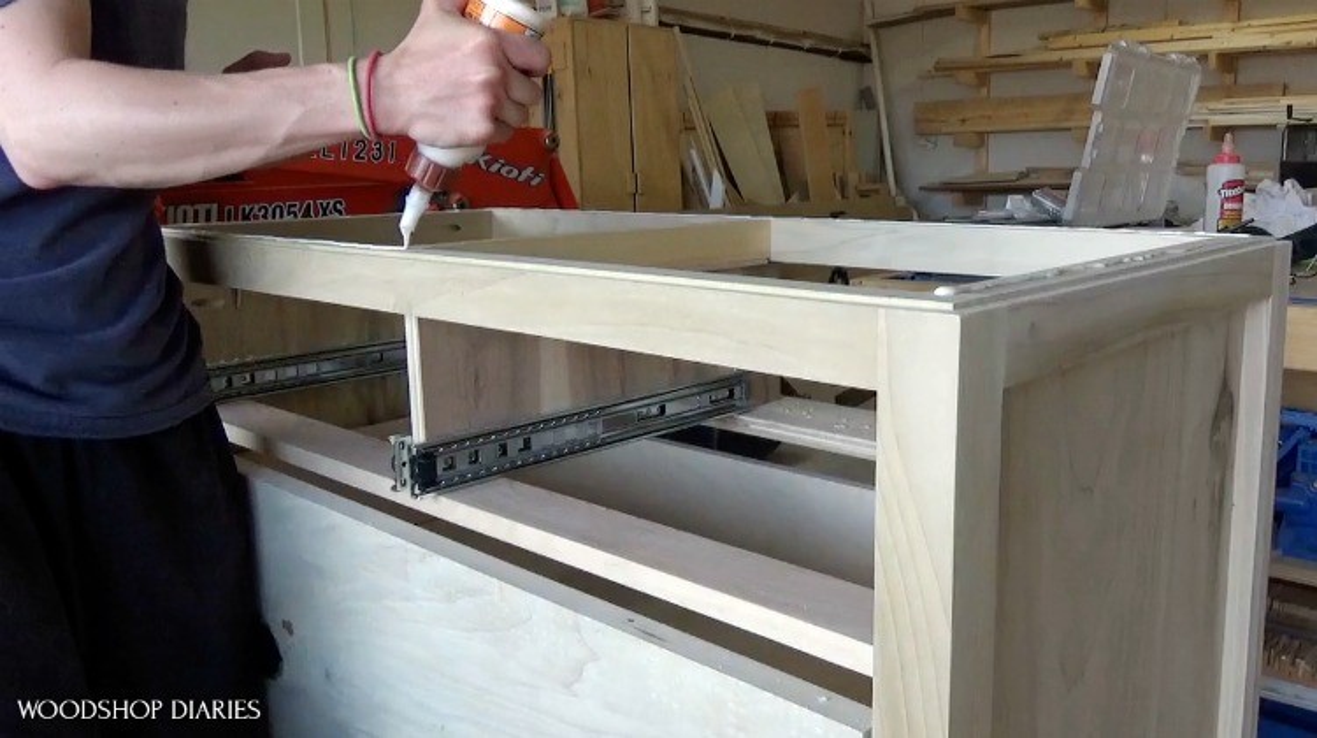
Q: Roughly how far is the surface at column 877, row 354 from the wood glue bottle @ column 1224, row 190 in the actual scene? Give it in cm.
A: 183.2
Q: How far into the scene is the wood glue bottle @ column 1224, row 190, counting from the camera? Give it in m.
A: 3.653
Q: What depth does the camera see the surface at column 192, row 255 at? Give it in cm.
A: 271.2
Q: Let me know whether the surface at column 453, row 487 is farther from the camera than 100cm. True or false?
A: true
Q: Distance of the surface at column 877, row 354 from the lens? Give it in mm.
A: 2121
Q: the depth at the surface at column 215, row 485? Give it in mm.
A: 2610
